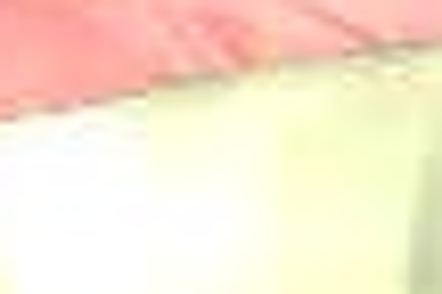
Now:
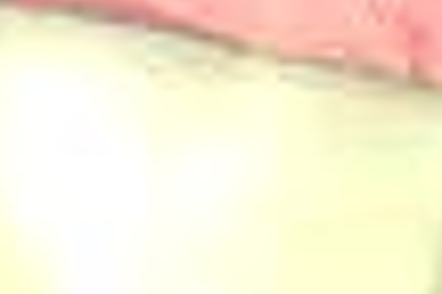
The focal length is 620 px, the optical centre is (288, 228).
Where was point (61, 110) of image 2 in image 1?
[41, 146]
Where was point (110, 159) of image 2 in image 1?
[88, 193]
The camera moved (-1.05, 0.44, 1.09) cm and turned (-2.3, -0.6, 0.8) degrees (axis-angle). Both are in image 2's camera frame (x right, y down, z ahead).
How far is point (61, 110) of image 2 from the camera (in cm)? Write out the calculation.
Same point in image 1: (41, 146)
Lens distortion: too large to triangulate
Estimated depth ≈ 22.9 cm
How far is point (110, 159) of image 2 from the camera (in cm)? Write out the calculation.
Same point in image 1: (88, 193)
Lens distortion: too large to triangulate
Estimated depth ≈ 24.7 cm
